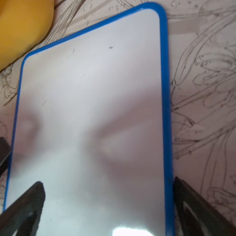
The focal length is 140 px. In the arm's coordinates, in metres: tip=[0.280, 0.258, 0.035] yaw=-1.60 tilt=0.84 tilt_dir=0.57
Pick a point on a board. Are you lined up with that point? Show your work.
Board: pixel (91, 106)
Where the gripper would land if lowered vertically: (125, 181)
Gap right in the image ≈ -0.037 m
Gap up in the image ≈ 0.062 m
Image right, in the arm's axes = (cos(yaw), sin(yaw)) = (cos(-1.60), sin(-1.60)) = (-0.029, -1.000)
Image up, in the arm's axes = (-sin(yaw), cos(yaw)) = (1.000, -0.029)
Move = gap right · image right + gap up · image up = -0.037 · (-0.029, -1.000) + 0.062 · (1.000, -0.029) = (0.063, 0.035) m
Goal = tip + move = (0.280, 0.258) + (0.063, 0.035) = (0.343, 0.293) m
Length of the move = √(0.063² + 0.035²) = 0.072 m
Lined up (within 0.02 m)? 0.072 ≥ 0.02, so no
